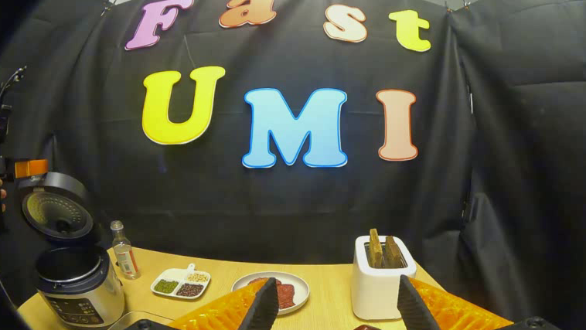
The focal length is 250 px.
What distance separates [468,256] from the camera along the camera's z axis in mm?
734

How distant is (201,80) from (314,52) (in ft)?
1.48

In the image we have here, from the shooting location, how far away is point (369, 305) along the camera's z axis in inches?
16.37

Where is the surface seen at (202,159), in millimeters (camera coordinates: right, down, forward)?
(-330, -25, 860)

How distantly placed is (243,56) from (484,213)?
1.17m

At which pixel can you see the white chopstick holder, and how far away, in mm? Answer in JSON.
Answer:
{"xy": [382, 280], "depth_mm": 401}

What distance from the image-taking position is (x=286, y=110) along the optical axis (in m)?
0.88

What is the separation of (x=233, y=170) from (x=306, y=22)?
73.8 centimetres

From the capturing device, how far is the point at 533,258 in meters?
0.45

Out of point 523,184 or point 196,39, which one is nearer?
point 523,184

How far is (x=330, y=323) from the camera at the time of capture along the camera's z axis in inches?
16.95

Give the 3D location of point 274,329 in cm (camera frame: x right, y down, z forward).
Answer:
(-6.0, 39.2, 41.8)

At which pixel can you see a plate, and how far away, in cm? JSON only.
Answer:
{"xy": [301, 290], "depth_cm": 56.1}

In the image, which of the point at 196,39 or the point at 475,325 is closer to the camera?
the point at 475,325

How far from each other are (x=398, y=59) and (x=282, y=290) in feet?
3.48

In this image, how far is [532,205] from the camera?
1.680 ft

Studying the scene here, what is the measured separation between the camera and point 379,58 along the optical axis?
2.953ft

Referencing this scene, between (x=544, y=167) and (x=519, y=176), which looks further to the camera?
(x=519, y=176)

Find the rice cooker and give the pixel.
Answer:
(76, 287)

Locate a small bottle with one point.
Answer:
[124,260]

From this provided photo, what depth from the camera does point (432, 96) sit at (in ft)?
3.00
